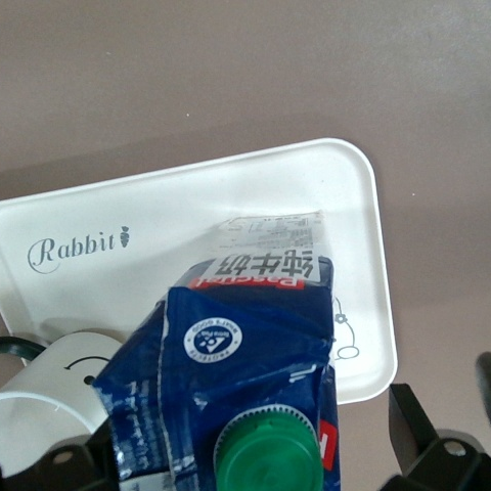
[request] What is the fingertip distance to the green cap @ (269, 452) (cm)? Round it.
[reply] 7 centimetres
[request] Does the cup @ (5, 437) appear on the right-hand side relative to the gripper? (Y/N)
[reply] N
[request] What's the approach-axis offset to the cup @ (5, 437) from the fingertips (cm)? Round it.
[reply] 10 centimetres
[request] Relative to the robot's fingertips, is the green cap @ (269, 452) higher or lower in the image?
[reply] lower
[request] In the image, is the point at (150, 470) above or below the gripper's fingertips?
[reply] below
